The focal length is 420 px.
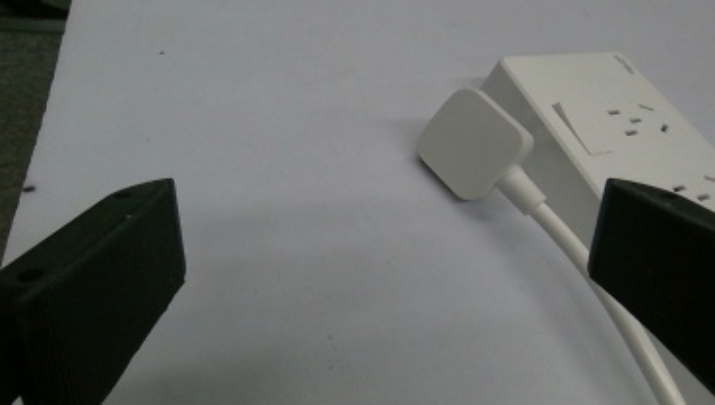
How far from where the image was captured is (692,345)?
0.071m

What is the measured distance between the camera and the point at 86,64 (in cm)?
17.5

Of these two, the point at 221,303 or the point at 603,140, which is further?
the point at 603,140

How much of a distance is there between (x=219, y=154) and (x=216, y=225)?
3.2cm

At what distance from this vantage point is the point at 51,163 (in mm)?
148

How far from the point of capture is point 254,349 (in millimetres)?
130

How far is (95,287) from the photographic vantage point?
6.4 centimetres

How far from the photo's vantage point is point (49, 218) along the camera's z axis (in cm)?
13.8

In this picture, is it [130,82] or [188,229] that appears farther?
[130,82]

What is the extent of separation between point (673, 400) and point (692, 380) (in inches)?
0.75

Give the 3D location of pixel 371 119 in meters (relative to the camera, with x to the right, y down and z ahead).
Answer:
(0.006, -0.039, 0.194)

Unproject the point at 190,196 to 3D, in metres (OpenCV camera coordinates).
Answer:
(-0.060, -0.002, 0.153)

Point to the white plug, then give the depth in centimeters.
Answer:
(471, 142), 16.5 centimeters

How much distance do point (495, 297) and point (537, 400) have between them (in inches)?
1.40

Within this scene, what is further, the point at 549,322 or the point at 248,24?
the point at 248,24

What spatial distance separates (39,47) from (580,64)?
1136 mm

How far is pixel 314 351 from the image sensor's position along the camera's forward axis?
133 mm

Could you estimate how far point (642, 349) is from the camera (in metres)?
0.137
